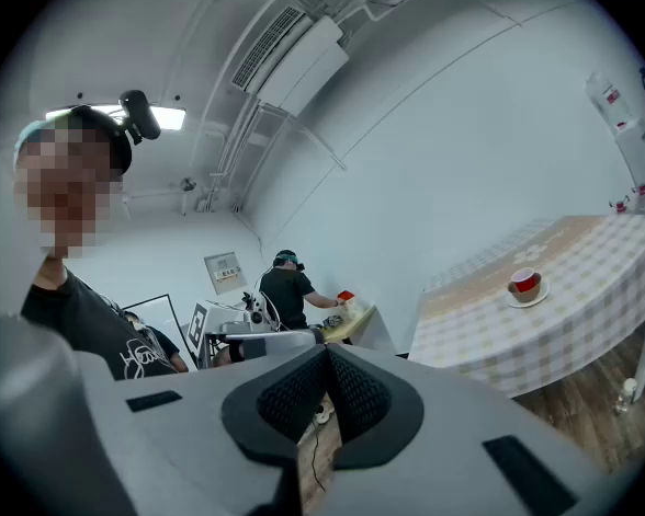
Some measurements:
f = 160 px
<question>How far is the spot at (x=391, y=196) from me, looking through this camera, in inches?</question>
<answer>Around 52.1 inches.</answer>
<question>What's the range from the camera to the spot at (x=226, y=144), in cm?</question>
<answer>Around 160.4 centimetres.</answer>
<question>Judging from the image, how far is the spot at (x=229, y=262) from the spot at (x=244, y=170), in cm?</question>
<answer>Around 137.0 centimetres.</answer>
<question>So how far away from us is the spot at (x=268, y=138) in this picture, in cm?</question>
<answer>Around 191.7 centimetres.</answer>
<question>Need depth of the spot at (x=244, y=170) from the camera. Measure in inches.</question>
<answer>Around 84.9 inches.</answer>
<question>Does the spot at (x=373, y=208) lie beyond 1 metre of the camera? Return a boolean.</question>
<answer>True</answer>
